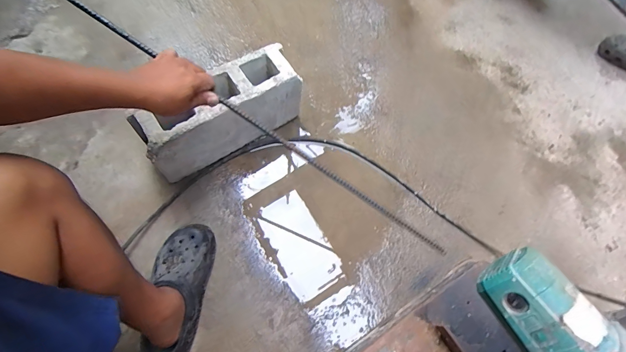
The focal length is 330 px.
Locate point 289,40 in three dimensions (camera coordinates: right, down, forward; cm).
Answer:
(-7.7, -44.6, 108.6)

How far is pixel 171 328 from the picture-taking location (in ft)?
2.143

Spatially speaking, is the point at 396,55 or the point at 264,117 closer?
the point at 264,117

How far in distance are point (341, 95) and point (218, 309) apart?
66.6 cm

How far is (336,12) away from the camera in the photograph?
113.8cm

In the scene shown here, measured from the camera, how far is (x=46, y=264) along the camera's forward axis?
15.72 inches

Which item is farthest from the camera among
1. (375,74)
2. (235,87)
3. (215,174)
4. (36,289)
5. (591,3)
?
(591,3)

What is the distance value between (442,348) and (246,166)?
62.1 centimetres

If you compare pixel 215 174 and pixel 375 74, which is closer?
pixel 215 174

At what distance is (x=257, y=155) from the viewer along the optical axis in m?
0.906

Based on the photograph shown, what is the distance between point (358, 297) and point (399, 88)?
0.628m

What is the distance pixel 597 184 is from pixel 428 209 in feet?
1.602

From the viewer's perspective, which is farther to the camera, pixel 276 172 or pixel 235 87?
pixel 276 172

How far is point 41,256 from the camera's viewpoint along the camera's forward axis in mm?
392

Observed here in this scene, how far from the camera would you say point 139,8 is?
116.1 cm

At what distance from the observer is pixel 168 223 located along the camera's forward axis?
2.650 feet

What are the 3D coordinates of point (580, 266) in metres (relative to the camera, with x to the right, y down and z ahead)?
(0.669, 0.226, 0.829)

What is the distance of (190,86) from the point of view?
50.4 centimetres

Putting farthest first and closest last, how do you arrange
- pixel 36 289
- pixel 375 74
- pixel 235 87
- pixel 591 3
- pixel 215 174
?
pixel 591 3 → pixel 375 74 → pixel 215 174 → pixel 235 87 → pixel 36 289

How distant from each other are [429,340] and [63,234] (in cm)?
67.2

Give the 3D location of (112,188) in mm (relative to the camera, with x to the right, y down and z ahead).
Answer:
(-516, 32, 853)

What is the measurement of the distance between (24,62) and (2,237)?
18.9 cm

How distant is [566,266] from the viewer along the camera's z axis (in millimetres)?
827
